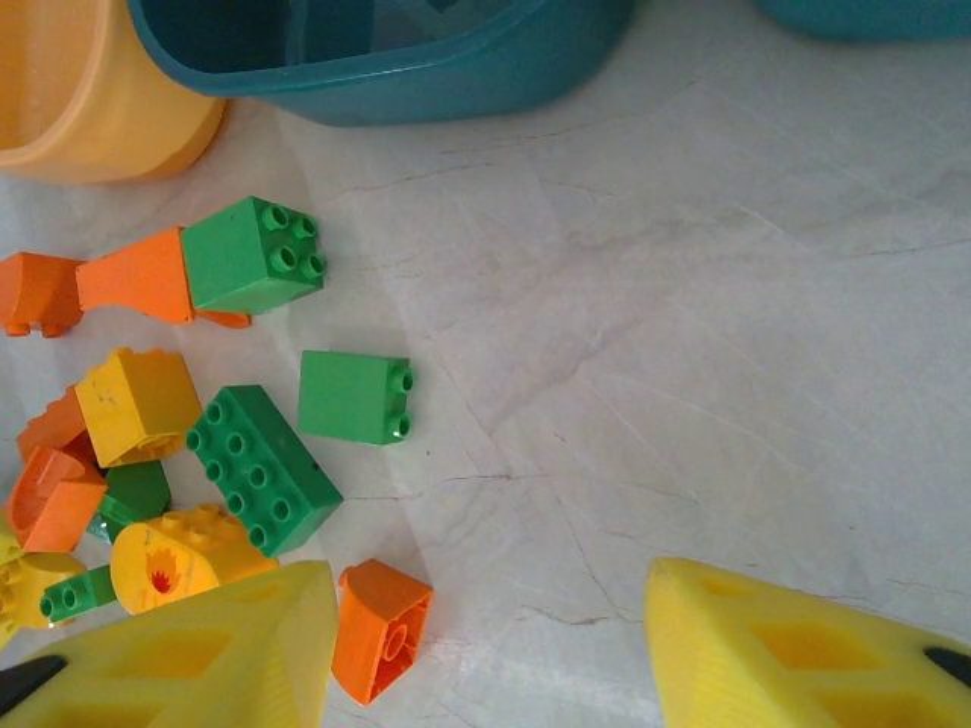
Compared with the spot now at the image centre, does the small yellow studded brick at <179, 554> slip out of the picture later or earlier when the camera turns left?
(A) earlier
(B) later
B
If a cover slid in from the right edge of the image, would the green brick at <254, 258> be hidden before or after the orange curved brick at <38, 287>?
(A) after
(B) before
B
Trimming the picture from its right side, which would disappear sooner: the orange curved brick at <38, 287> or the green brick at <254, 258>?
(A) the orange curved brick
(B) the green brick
B
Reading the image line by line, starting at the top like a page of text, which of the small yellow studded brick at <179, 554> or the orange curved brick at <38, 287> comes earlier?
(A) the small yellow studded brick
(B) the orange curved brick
B
